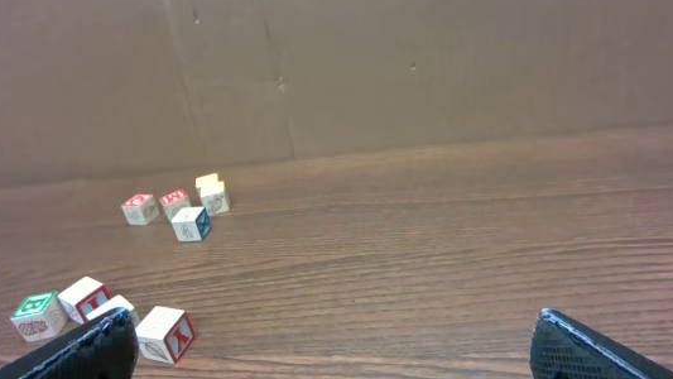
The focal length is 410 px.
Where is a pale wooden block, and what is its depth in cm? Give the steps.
Position in the image: (190, 221)
Opposite edges: (172, 224), (210, 224)
Apparent size = 210 - 172 = 38 px
Real size ≈ 4.2 cm
Distance = focal length × real size / apparent size = 410 × 4.2 / 38 = 45.3 cm
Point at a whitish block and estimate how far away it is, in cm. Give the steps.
Position in the image: (164, 331)
Opposite edges: (146, 357), (183, 311)
Apparent size = √((183 - 146)² + (357 - 311)²) = 59 px
Real size ≈ 4.8 cm
Distance = focal length × real size / apparent size = 410 × 4.8 / 59 = 33.4 cm
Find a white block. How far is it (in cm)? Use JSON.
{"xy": [86, 294], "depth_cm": 37.3}
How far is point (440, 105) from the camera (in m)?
0.585
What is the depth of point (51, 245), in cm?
52.7
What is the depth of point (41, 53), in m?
0.636
